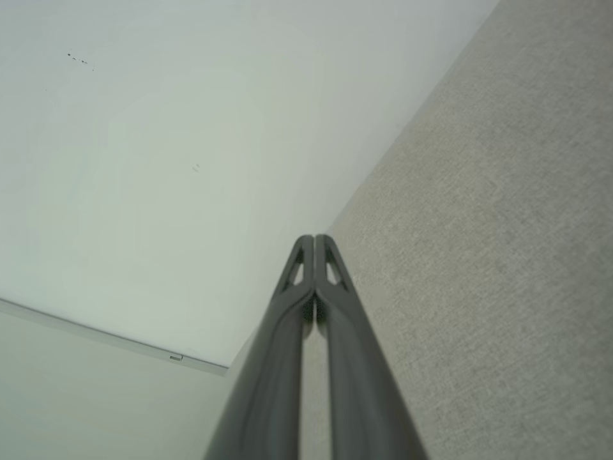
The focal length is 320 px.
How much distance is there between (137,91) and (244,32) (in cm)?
22.3

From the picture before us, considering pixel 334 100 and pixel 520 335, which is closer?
pixel 520 335

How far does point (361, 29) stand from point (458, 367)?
51.9 centimetres

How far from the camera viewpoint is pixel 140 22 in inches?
19.66

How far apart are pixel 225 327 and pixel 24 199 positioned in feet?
1.905

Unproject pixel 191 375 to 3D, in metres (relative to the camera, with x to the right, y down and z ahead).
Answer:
(-0.382, 0.483, 1.042)

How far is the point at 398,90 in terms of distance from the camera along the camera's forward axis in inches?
21.71

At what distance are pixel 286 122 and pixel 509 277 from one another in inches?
19.61

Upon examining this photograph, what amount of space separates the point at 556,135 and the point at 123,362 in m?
1.151

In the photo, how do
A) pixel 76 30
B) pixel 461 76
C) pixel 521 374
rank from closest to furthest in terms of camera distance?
pixel 521 374, pixel 461 76, pixel 76 30

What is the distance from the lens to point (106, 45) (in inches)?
20.40

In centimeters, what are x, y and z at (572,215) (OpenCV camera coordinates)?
(13.4, -0.7, 15.3)

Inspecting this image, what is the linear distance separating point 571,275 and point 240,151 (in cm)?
56.9

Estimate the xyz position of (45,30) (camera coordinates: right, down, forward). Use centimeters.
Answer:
(-43.8, -33.5, 50.4)

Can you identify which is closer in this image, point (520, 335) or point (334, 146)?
point (520, 335)

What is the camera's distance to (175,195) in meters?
0.678

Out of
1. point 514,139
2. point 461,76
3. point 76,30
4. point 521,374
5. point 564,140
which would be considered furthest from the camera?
point 76,30

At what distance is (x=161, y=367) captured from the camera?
1.012m

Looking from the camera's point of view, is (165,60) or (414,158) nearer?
(414,158)

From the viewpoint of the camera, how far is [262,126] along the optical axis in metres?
0.591

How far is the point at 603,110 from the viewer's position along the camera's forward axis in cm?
15.9

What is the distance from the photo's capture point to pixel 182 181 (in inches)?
25.99

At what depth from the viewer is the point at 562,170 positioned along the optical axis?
0.167 m
